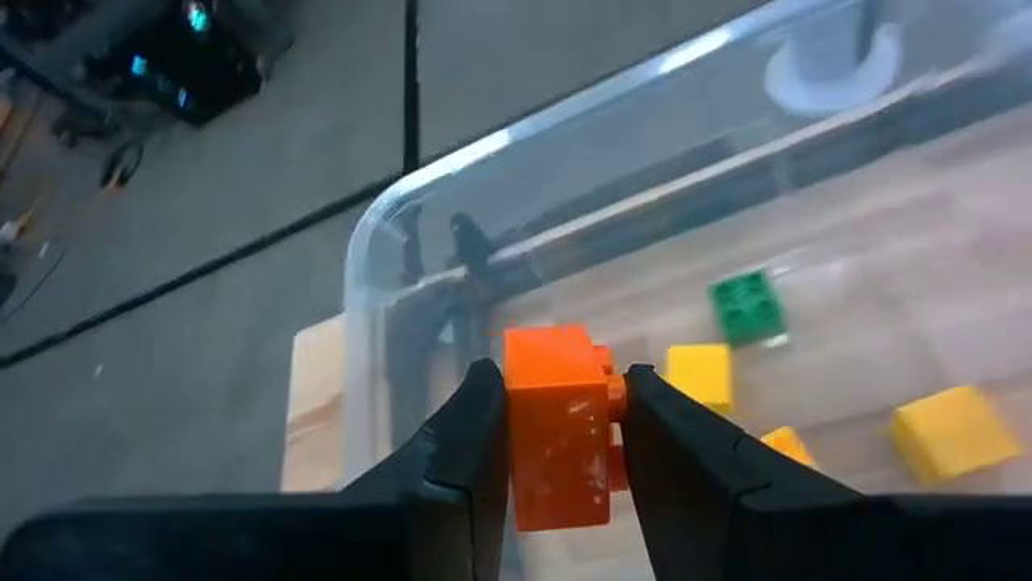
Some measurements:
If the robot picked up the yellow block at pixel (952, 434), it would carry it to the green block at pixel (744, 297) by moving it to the left in the frame.
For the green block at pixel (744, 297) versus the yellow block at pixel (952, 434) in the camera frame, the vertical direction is up.
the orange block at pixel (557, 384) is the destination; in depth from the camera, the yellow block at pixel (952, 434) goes closer
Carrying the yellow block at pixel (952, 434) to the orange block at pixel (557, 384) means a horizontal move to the left in the frame.
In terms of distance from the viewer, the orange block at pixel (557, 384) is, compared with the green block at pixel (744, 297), closer.
